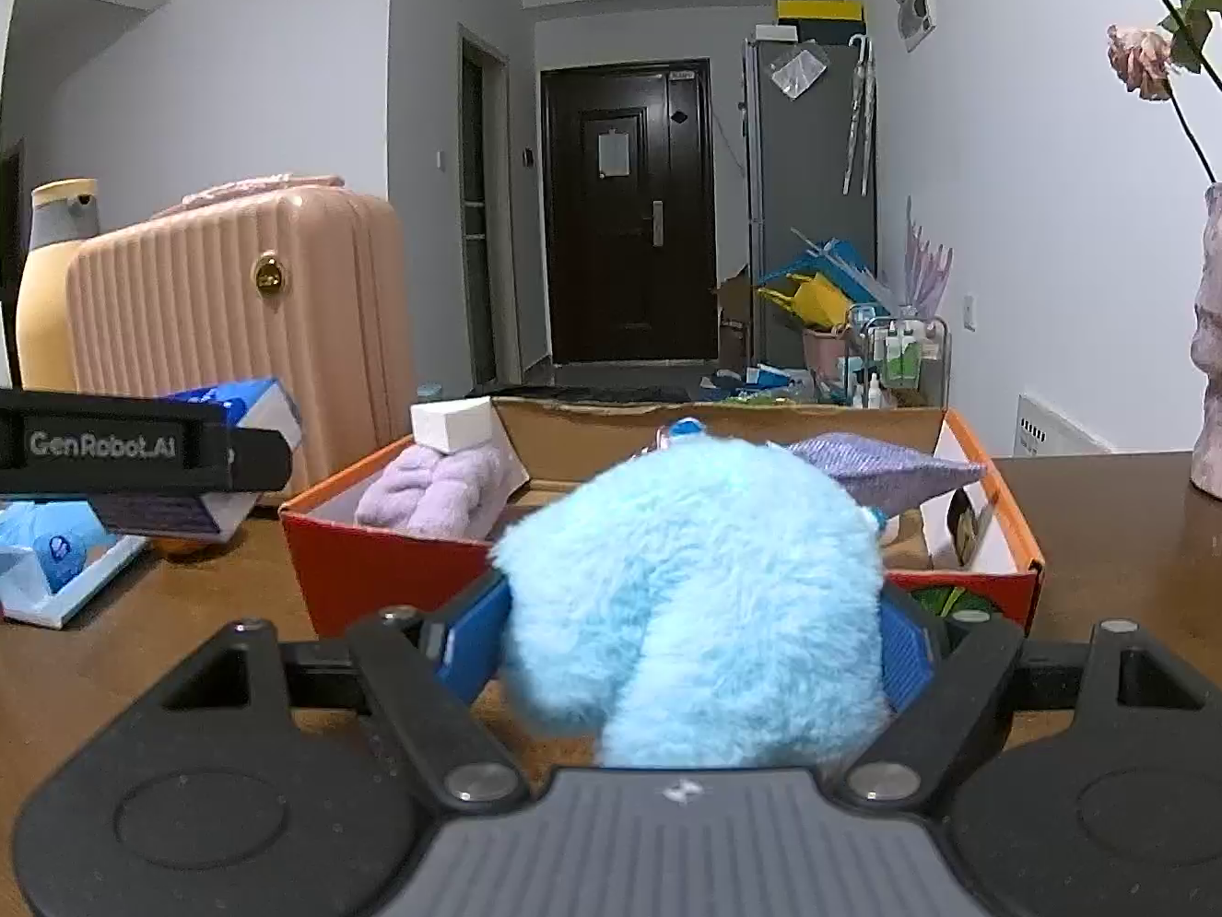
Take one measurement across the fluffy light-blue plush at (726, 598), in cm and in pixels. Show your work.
True size ≈ 6.7 cm
Opposite edges: (511, 607), (881, 593)
Size in the image = √((881 - 511)² + (607 - 593)²) = 370 px
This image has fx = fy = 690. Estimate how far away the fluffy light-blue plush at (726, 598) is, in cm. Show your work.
Depth = focal length · true size / size in the image = 690 · 6.7 / 370 = 12.5 cm
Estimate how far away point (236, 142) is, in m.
2.327
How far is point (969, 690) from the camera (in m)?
0.072
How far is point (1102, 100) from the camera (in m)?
0.897
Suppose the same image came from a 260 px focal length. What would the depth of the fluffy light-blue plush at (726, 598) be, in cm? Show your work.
Depth = focal length · true size / size in the image = 260 · 6.7 / 370 = 4.7 cm
